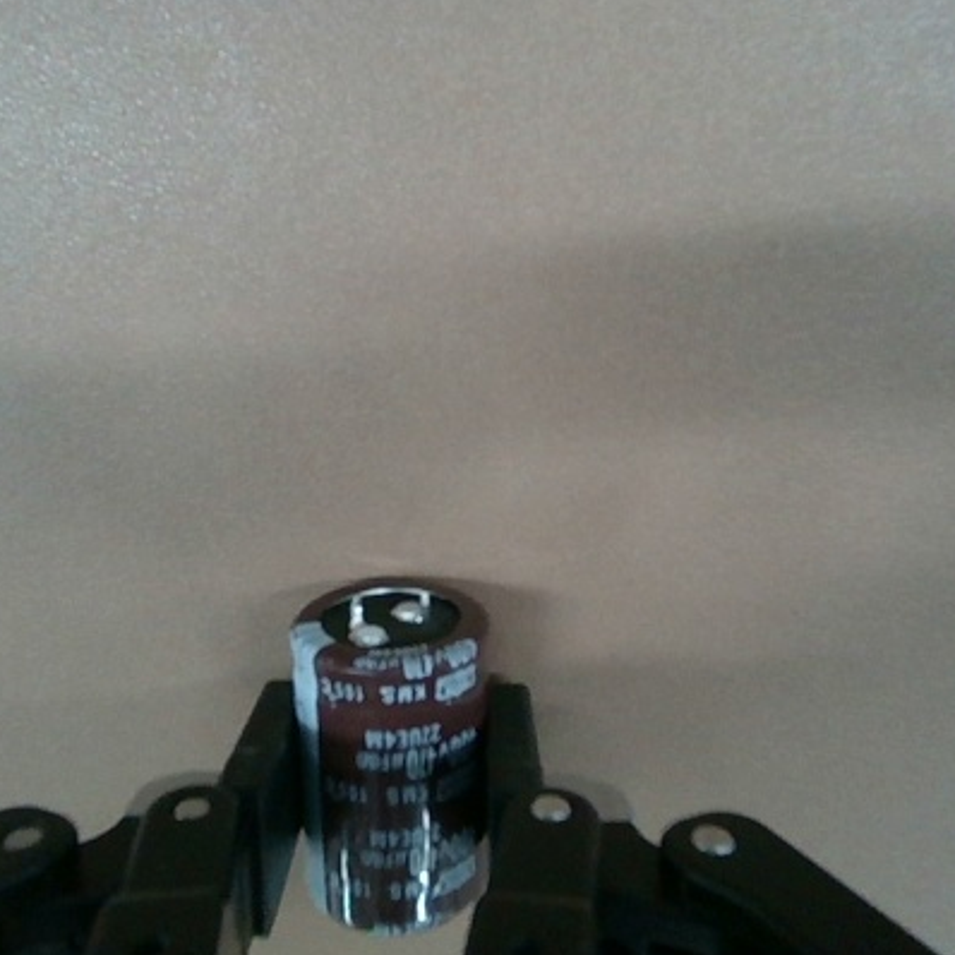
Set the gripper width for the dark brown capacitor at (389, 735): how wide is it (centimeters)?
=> roughly 2.7 cm
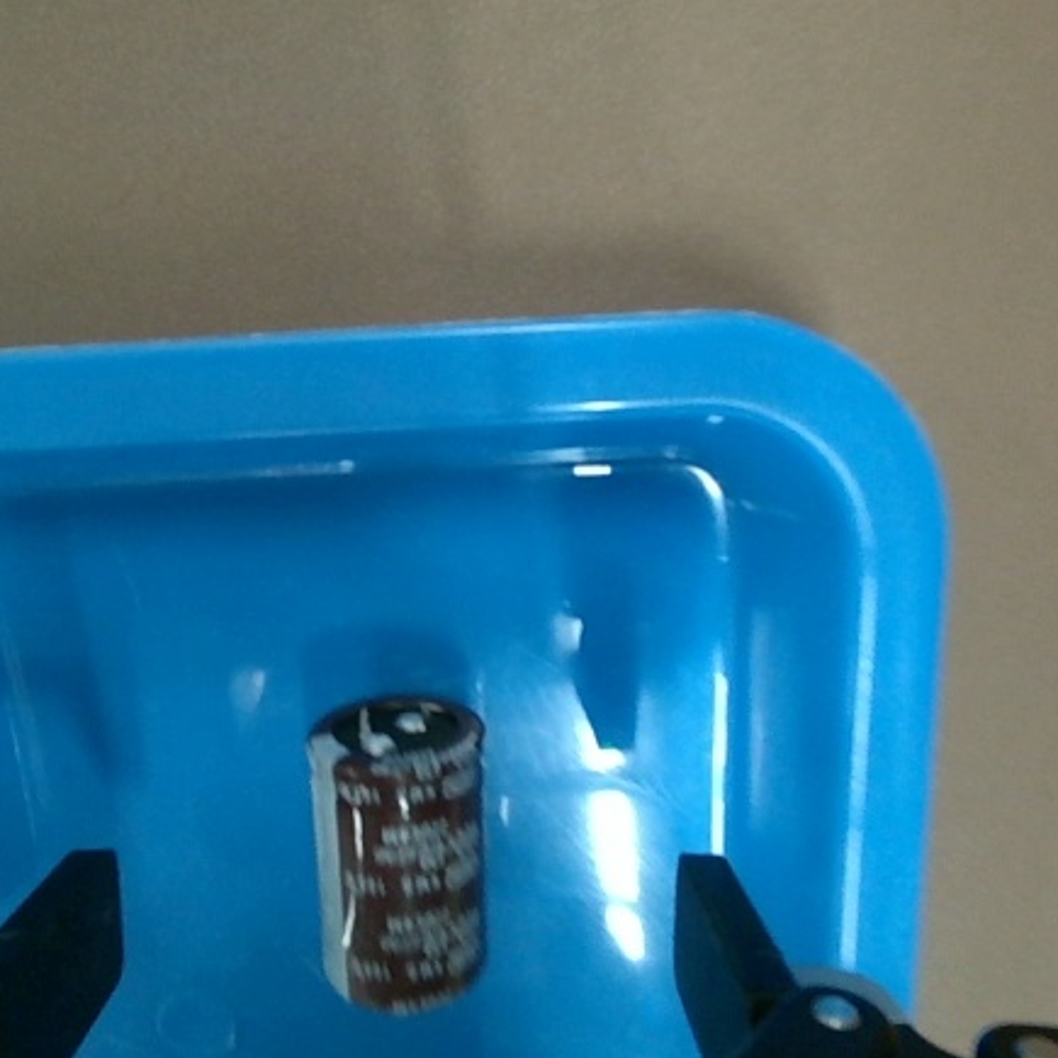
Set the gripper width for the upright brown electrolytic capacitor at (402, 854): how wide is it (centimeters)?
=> roughly 2.8 cm
